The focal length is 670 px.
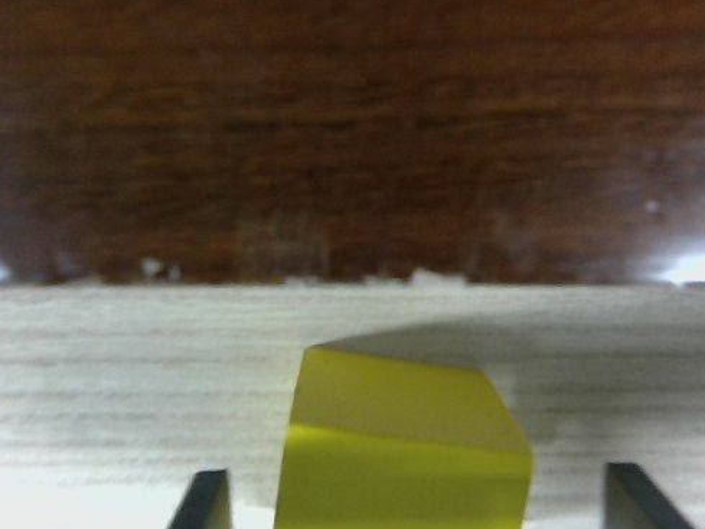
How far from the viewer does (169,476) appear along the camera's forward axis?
16.8cm

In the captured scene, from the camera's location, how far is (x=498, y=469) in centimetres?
12.3

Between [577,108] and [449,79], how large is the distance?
0.068 ft

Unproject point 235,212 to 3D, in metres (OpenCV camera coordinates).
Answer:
(-0.019, -0.008, 0.107)

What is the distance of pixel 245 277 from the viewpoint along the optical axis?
0.357 feet

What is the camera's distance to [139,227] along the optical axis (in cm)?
10.8

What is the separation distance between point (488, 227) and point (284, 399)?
80mm

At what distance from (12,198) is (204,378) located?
70 mm

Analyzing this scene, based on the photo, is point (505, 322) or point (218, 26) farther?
point (505, 322)

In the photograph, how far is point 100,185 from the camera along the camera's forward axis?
10.8cm

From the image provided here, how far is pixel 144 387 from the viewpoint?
6.44 inches

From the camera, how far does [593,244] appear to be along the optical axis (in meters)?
0.106

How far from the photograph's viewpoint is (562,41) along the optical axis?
0.338ft

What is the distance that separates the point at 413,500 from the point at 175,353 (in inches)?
2.75

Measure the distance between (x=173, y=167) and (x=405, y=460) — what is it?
0.216 ft

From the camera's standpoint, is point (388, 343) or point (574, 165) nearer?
point (574, 165)

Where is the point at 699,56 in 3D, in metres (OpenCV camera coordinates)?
(0.055, -0.033, 0.103)

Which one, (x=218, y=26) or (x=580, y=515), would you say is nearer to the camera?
(x=218, y=26)

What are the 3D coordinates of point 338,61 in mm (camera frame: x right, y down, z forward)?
(-2, -32, 104)

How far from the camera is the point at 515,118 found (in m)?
0.105

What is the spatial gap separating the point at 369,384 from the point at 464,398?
2.1 cm
